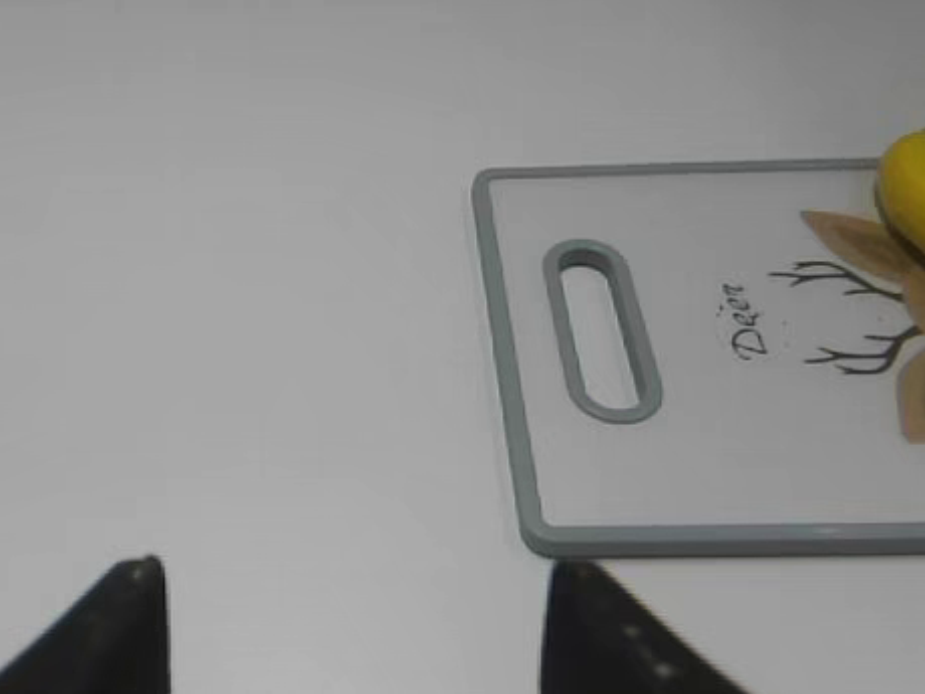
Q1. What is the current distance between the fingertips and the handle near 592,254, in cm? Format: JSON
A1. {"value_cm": 39.1}

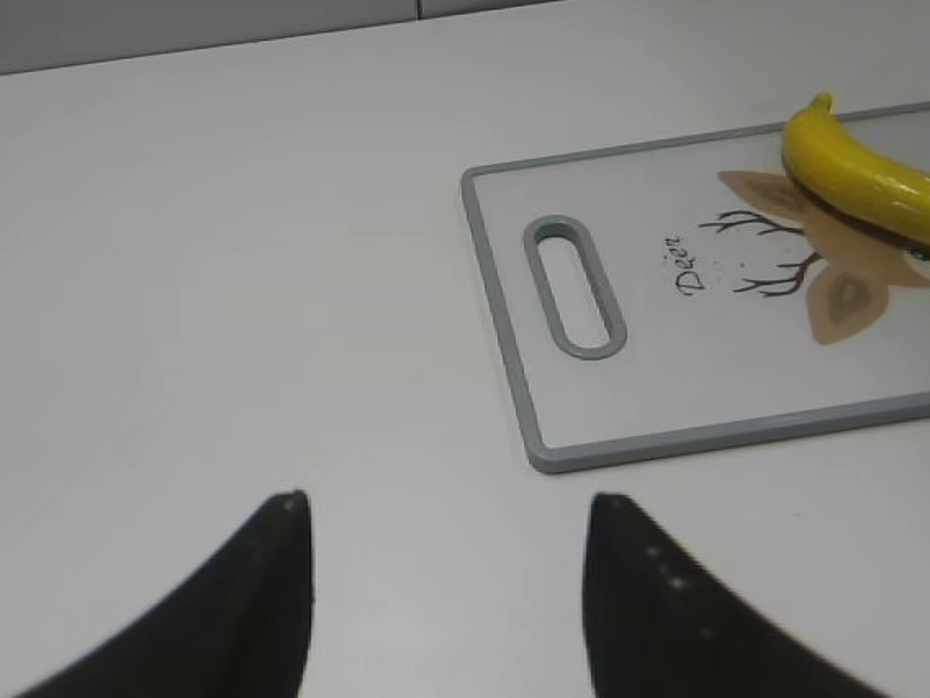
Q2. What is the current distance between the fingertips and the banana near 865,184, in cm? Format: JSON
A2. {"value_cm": 42.1}

